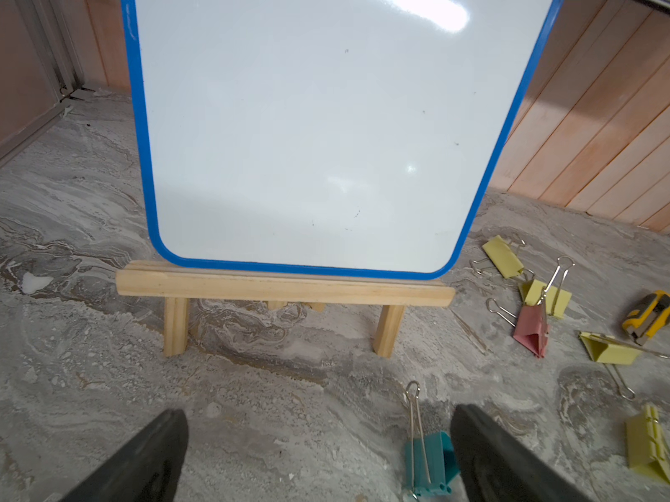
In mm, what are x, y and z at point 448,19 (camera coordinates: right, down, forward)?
(55, -107, 144)

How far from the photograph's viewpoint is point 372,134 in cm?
16.0

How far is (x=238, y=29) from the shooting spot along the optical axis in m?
0.128

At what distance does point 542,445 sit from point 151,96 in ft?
1.228

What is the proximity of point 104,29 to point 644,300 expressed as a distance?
83.0 centimetres

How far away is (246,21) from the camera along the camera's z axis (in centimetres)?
12.8

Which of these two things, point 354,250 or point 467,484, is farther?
point 354,250

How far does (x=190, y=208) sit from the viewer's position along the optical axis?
15.7 centimetres

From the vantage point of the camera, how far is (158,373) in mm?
200

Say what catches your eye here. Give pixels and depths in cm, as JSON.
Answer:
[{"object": "blue-rimmed whiteboard", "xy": [316, 130], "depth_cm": 15.3}, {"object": "teal clip", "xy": [429, 457], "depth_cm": 18.8}]

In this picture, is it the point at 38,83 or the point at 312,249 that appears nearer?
the point at 312,249

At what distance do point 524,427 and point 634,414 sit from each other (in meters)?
0.145

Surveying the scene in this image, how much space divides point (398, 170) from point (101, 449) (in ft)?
0.809

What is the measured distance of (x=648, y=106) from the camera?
45.4 centimetres

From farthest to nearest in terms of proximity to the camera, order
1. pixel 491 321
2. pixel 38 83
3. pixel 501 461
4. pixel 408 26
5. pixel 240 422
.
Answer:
pixel 38 83
pixel 491 321
pixel 240 422
pixel 408 26
pixel 501 461

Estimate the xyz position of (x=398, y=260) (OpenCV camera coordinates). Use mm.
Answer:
(44, 7, 200)

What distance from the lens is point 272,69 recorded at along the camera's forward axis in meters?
0.138

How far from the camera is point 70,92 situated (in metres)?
0.395
